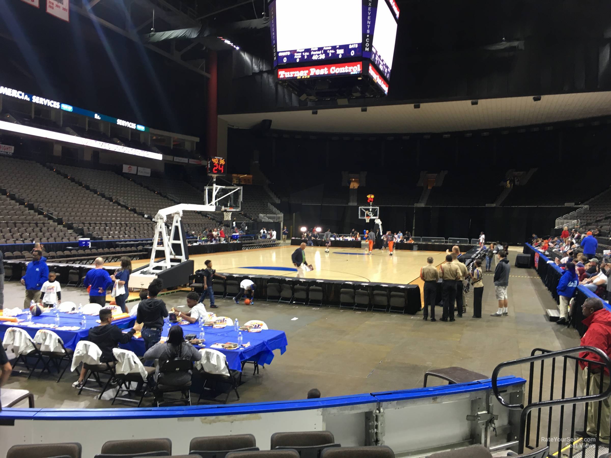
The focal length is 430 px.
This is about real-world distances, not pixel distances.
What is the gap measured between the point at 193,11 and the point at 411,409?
3150cm

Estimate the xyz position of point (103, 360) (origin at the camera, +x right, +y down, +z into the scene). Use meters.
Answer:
(-2.74, 1.78, 5.77)

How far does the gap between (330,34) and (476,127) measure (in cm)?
2879

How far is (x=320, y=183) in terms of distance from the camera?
44.6 m

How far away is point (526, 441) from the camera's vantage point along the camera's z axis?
3951 millimetres

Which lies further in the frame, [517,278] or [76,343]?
[517,278]

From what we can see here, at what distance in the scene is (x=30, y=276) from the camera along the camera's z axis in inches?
358

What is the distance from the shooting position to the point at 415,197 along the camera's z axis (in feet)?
135

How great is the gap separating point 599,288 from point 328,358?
650cm

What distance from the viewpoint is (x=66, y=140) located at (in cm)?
2672

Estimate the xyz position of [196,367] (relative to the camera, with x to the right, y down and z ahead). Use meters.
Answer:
(-1.42, 1.80, 5.54)

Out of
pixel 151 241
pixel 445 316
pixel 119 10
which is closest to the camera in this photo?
pixel 445 316

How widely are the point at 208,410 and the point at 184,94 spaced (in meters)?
37.0

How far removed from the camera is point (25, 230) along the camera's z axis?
63.3 ft

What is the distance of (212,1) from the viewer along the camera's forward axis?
29.1m

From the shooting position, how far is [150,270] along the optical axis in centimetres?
1353

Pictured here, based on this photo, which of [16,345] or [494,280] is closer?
[16,345]

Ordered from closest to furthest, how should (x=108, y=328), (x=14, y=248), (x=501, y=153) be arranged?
(x=108, y=328) < (x=14, y=248) < (x=501, y=153)

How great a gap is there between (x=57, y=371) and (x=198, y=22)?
91.1ft

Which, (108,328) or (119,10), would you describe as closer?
(108,328)

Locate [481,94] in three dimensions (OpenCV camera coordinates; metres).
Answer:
(11.90, -9.16, 28.92)

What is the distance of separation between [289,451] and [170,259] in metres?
12.8

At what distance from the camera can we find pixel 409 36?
101 ft
